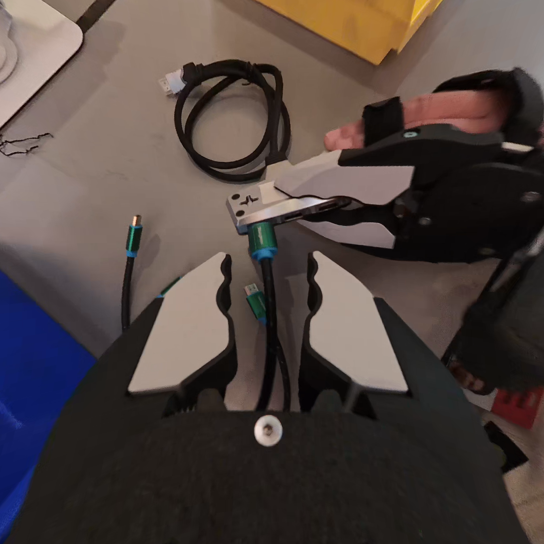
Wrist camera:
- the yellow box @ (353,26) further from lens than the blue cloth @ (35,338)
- yes
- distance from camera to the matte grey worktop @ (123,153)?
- 276 millimeters
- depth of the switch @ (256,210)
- 171 millimeters
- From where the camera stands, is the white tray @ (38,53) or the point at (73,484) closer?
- the point at (73,484)
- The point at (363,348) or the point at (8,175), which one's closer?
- the point at (363,348)
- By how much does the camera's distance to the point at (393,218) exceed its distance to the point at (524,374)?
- 86 millimeters
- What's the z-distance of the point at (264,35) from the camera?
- 291 millimeters
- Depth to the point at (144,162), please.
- 273 millimeters
